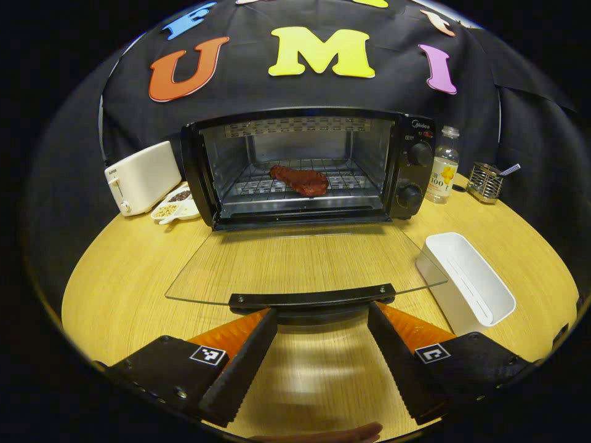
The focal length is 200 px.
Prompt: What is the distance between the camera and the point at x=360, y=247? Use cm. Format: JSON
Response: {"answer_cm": 27.2}

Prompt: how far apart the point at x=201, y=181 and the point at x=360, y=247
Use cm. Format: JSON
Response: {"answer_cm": 25.4}

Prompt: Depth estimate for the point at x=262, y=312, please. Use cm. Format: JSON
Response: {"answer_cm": 13.6}

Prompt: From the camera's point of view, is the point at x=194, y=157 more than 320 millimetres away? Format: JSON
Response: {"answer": false}

